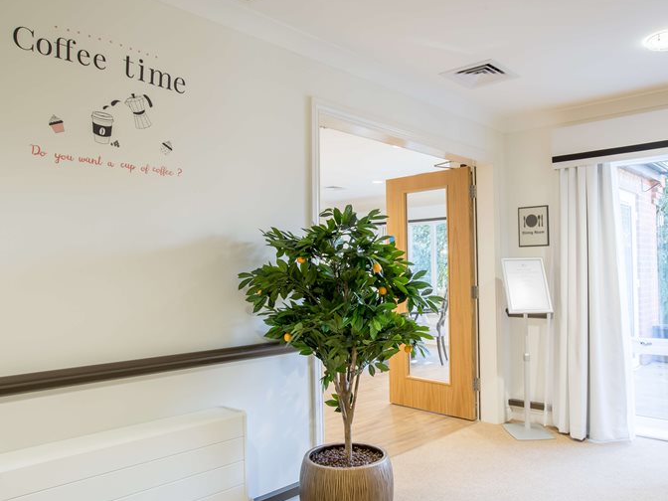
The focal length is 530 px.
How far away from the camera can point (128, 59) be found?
7.34 ft

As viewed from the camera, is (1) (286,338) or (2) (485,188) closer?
(1) (286,338)

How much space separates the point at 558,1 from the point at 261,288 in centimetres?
187

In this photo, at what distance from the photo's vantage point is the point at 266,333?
240 centimetres

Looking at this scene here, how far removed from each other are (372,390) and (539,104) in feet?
10.7

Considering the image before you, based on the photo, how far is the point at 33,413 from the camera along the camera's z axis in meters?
1.90

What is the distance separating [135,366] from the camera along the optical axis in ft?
6.96

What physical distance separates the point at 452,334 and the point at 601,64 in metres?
2.34

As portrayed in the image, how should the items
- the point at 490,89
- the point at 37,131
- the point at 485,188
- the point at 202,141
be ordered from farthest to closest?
the point at 485,188
the point at 490,89
the point at 202,141
the point at 37,131

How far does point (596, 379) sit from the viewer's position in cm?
363

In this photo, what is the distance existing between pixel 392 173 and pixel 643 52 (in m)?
3.94

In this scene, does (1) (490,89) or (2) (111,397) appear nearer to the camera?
(2) (111,397)

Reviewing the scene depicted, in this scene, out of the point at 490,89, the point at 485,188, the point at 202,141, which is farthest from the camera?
the point at 485,188

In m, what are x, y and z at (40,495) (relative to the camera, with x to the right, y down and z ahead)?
(-0.92, 0.77, 1.73)

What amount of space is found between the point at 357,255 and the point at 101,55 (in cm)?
126

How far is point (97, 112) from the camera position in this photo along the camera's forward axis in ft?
7.03

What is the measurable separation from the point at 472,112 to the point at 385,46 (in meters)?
1.30

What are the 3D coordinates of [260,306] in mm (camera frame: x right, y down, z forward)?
(-312, 249, 2344)

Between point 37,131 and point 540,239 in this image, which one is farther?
point 540,239

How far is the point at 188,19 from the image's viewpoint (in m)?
2.44

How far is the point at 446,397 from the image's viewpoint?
14.5 feet

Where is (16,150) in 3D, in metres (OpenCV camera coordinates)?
(-1.07, -0.34, 1.94)

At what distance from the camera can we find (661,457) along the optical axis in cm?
325
